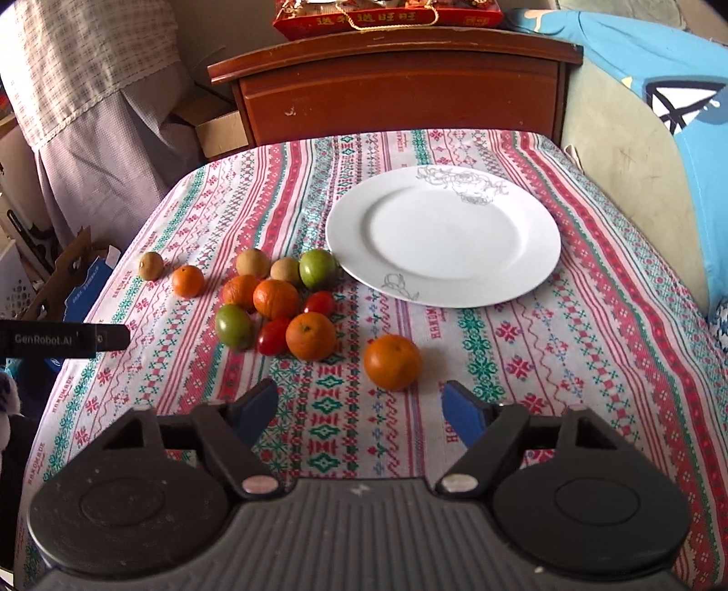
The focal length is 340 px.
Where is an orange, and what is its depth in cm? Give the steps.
Location: (392, 360)
Endpoints: (374, 340), (411, 383)
Span in pixels = sqrt((411 - 374)**2 + (383 - 340)**2) = 57 px
Real span ~ 3.3 cm
Distance from the camera = focal length * real span / span in pixels = 340 * 3.3 / 57 = 19.7 cm
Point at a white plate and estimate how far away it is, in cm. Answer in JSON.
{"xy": [446, 237], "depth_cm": 28.3}
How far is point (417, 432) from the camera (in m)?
0.174
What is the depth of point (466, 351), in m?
0.205
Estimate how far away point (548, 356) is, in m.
0.195
